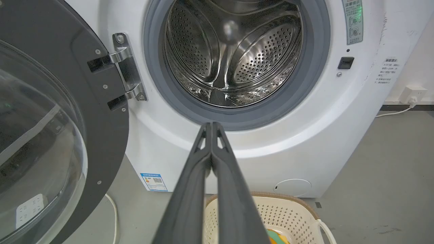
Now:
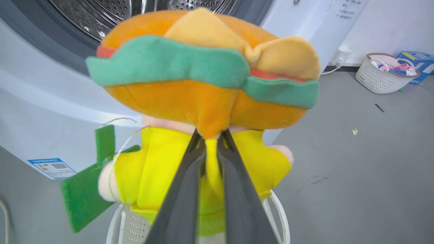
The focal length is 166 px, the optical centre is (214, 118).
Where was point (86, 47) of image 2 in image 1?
[193, 105]
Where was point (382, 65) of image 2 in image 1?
out of view
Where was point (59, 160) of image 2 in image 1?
[159, 175]
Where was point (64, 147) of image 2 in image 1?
[166, 167]
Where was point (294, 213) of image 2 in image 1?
out of view
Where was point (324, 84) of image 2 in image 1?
[395, 124]
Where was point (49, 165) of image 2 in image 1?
[151, 178]
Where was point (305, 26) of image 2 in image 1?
[348, 90]
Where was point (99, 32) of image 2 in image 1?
[199, 94]
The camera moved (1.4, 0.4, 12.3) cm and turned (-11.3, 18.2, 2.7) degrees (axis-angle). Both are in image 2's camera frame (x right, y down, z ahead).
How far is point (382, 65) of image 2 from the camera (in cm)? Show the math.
In image 1: out of view, so can't triangulate
Depth by eye ≈ 90.8 cm
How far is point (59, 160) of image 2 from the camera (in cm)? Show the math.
In image 1: (159, 175)
Lens distortion: too large to triangulate
Depth by eye ≈ 36.4 cm
